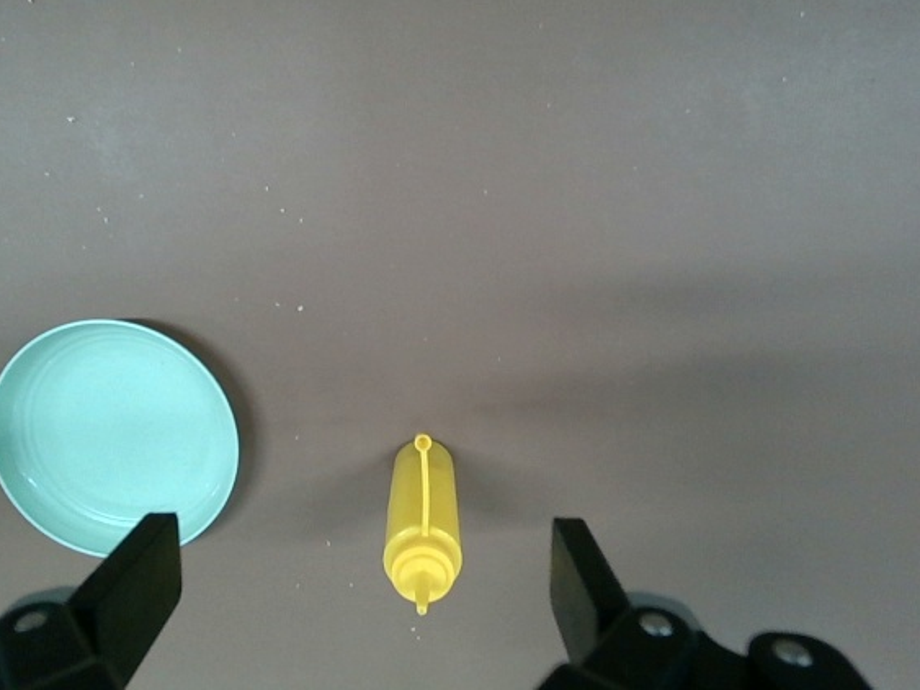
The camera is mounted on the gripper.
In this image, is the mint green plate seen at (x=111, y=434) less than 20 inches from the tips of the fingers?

Yes.

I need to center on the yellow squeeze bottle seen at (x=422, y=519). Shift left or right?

Right.

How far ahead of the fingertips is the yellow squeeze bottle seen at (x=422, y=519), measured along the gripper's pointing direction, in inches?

8.8 inches.

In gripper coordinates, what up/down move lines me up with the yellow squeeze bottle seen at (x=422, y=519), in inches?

Down 4.1 inches.

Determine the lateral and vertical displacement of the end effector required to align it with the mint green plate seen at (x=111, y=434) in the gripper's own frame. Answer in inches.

Left 9.2 inches, down 3.5 inches.

